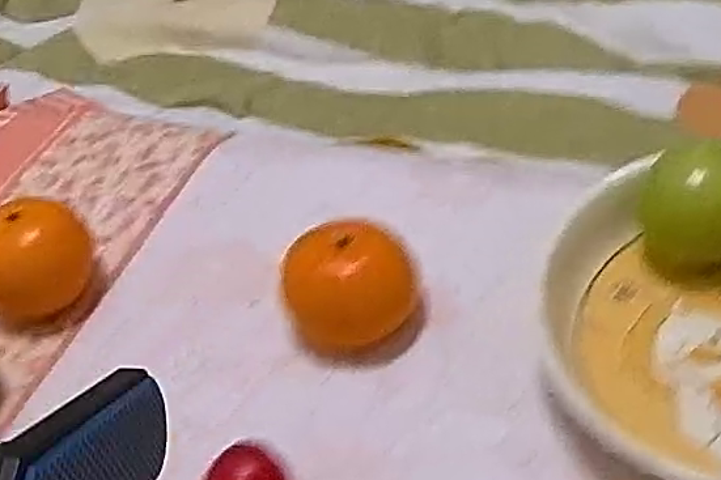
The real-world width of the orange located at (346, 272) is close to 0.056 m.
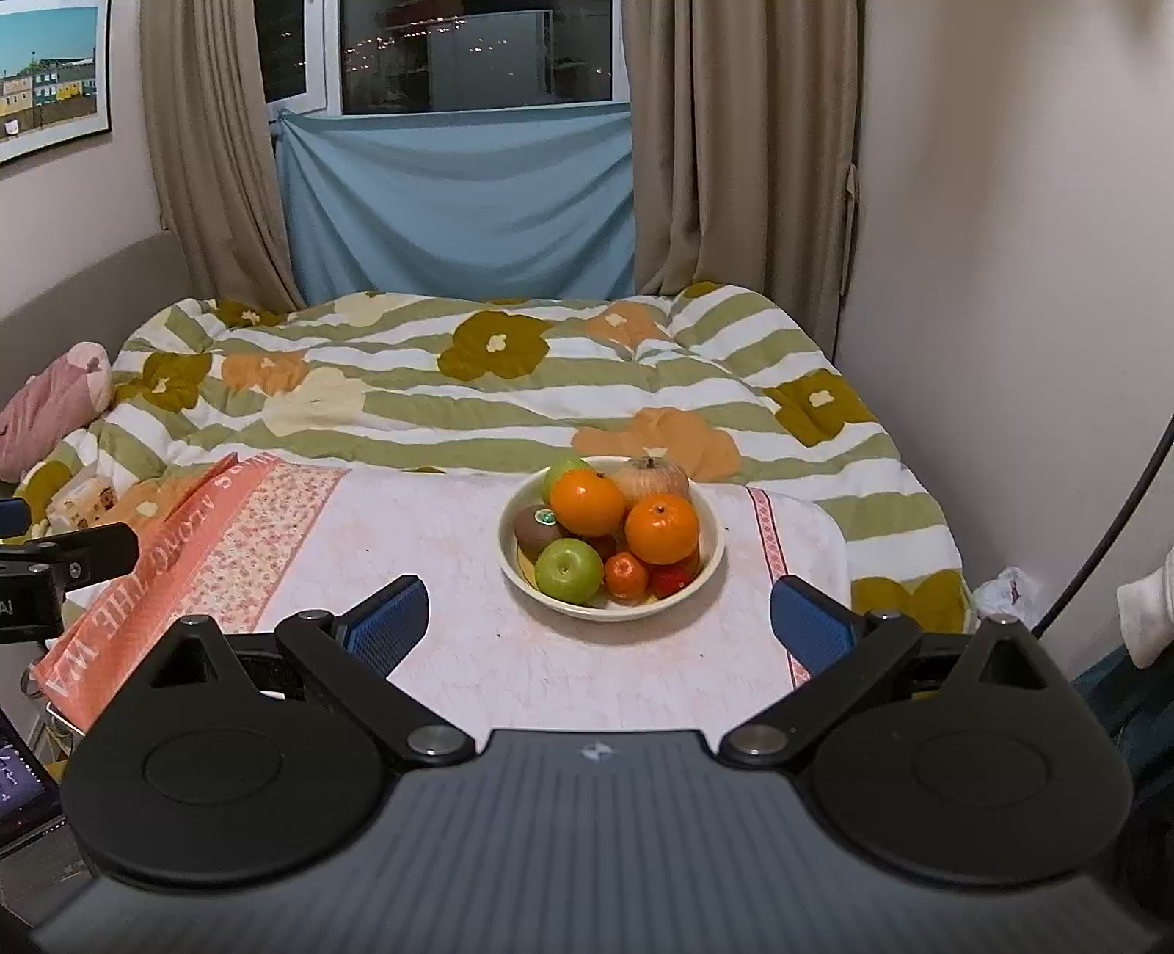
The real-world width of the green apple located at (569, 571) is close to 0.052 m.
